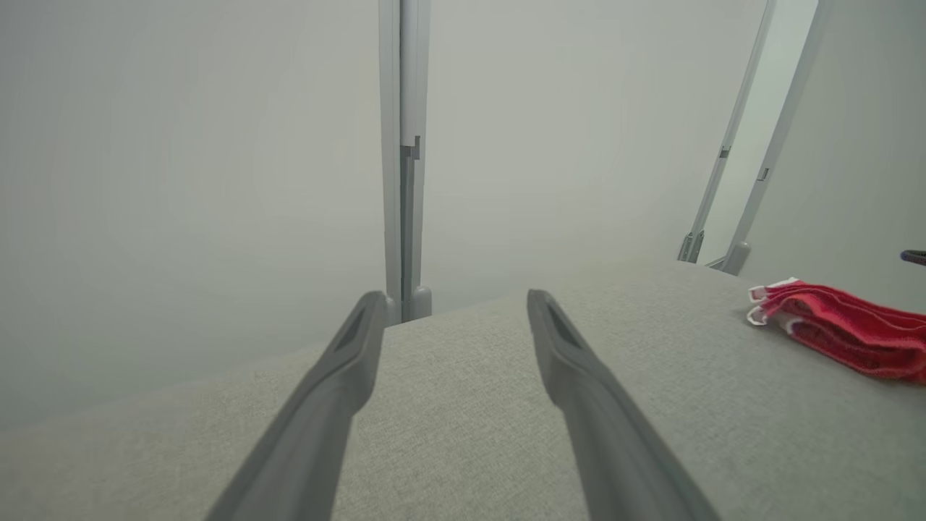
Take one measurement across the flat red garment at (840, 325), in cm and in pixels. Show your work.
Physical size ≈ 5.9 cm
Opposite edges: (831, 358), (850, 294)
Size in pixels = √((850 - 831)² + (358 - 294)²) = 67 px
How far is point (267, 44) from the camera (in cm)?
38.8
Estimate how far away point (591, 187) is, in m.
0.796
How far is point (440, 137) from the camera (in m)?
0.560
